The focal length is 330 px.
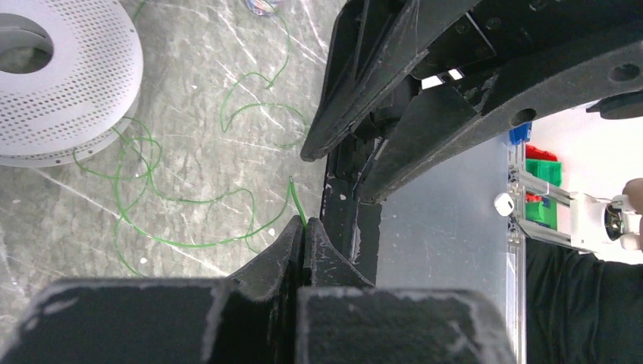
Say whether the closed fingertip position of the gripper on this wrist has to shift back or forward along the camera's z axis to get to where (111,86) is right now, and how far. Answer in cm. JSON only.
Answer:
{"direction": "forward", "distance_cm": 16.8}

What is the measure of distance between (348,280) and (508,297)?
804 millimetres

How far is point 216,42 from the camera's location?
0.447 metres

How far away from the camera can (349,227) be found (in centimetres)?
52.2

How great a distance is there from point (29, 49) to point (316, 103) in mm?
351

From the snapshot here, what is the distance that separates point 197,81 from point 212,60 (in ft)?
0.128

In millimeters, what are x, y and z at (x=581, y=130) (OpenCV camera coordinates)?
(1522, -316, 1891)

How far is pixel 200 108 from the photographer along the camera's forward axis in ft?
1.398

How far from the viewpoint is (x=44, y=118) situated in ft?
0.942

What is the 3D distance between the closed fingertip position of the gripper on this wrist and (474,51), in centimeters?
11.0

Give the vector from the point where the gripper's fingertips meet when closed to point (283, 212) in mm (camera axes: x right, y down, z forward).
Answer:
(-47, 23, 320)

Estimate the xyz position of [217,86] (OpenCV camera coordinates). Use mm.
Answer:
(-139, -133, 442)

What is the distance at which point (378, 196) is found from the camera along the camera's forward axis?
162 mm

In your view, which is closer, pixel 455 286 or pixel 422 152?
pixel 422 152

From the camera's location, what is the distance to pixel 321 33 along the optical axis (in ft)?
1.785

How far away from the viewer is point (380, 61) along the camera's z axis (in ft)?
0.403

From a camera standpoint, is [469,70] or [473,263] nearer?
[469,70]

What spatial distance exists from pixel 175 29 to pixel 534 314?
110.0 centimetres

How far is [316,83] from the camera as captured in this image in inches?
20.75

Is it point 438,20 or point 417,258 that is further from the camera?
point 417,258

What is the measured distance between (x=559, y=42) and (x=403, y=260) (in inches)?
19.21

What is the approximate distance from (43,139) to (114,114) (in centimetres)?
6.0

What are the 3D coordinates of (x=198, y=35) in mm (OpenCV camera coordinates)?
(-164, -200, 436)

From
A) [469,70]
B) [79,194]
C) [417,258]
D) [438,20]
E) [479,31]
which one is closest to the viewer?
[438,20]

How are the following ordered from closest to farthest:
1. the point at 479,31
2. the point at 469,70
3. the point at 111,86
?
the point at 479,31, the point at 469,70, the point at 111,86

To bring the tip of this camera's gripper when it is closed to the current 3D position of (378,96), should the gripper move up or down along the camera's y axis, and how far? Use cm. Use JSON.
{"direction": "up", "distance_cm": 5.3}

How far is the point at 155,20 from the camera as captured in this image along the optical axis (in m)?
0.410
